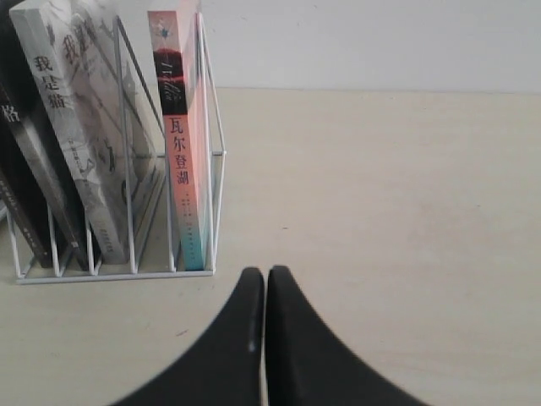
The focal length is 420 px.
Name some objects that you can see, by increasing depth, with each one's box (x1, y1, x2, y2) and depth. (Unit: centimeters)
1. red book: [148, 0, 211, 271]; 23.5 cm
2. gray book: [10, 0, 159, 264]; 27.2 cm
3. black book: [0, 0, 89, 271]; 27.8 cm
4. black book: [0, 119, 52, 268]; 31.4 cm
5. white wire book rack: [0, 14, 226, 284]; 38.0 cm

